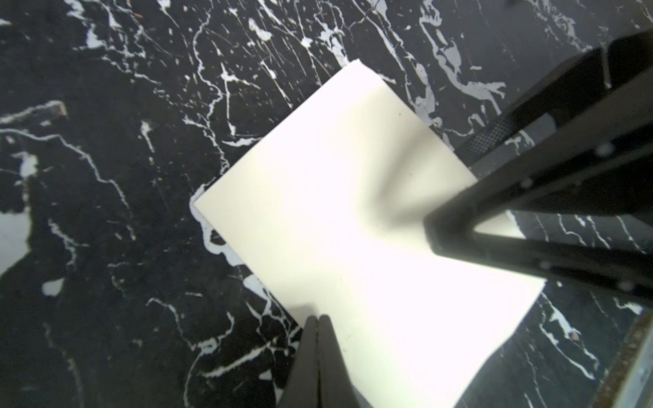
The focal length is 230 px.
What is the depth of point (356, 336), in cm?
10.2
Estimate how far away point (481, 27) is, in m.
0.17
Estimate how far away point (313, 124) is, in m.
0.12
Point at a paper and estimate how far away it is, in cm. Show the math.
Pixel: (320, 204)
Endpoints: (276, 126), (485, 360)
Size in the image = √((485 - 276)² + (360 - 126)²) = 314 px
Physical size ≈ 15.2 cm
Distance from the camera = focal length × physical size / size in the image = 230 × 15.2 / 314 = 11.1 cm
